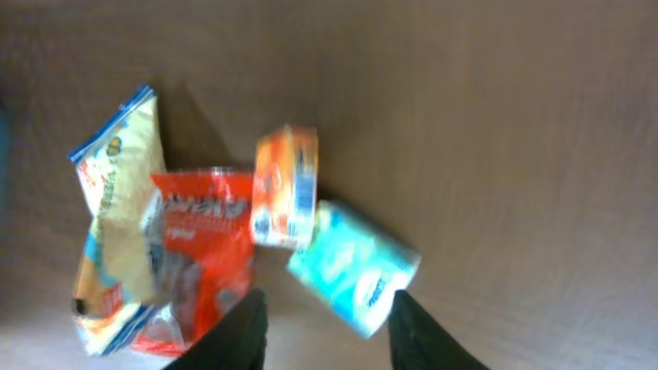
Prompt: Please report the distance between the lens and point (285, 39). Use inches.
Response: ~10.9 inches.

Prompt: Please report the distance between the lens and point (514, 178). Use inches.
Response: ~8.0 inches.

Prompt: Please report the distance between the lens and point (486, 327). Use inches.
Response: ~8.1 inches.

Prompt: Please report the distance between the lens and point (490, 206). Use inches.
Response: ~8.2 inches.

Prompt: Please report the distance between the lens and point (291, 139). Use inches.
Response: ~8.8 inches.

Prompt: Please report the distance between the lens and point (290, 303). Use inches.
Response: ~10.3 inches.

